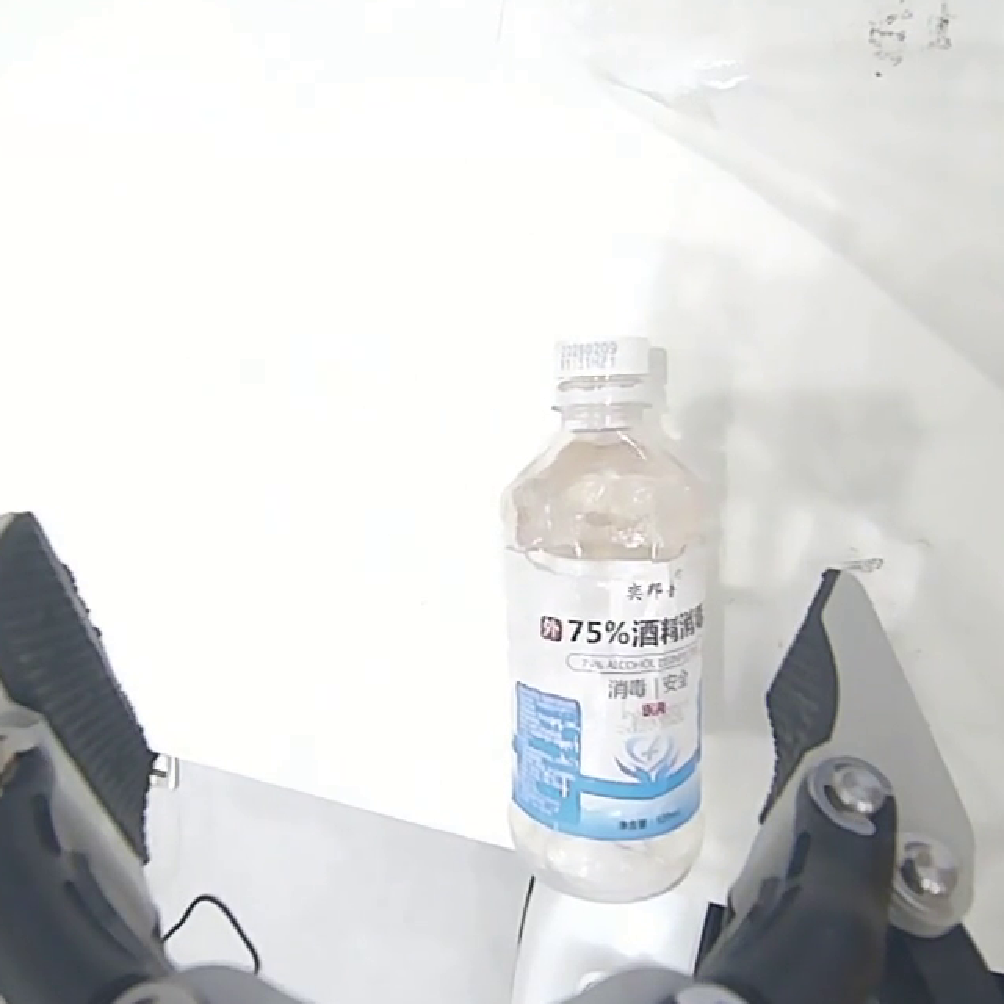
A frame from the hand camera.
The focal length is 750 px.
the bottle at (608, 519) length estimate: 17.5 cm
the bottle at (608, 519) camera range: 21.8 cm
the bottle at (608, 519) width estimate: 6.0 cm
